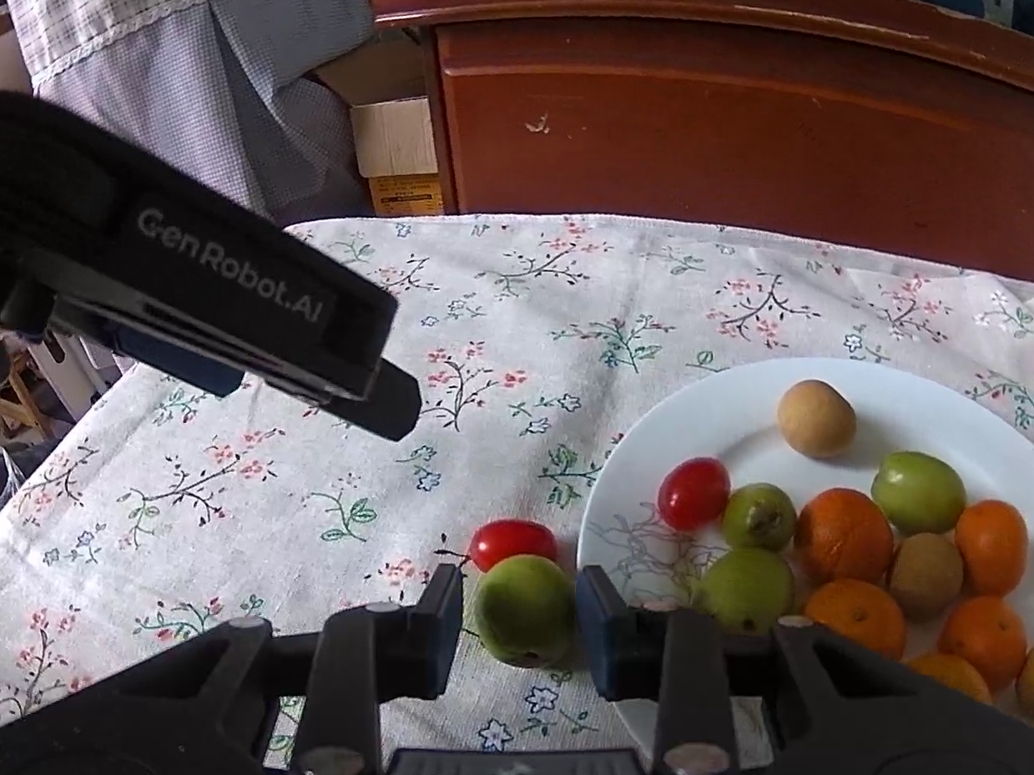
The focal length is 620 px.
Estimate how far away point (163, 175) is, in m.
0.074
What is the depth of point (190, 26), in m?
0.398
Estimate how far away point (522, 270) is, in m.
0.348
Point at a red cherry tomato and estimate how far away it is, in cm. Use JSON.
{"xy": [695, 492], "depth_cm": 18.8}
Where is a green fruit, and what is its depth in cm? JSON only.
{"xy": [918, 492], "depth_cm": 17.5}
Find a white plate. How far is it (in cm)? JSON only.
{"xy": [723, 413], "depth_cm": 23.2}
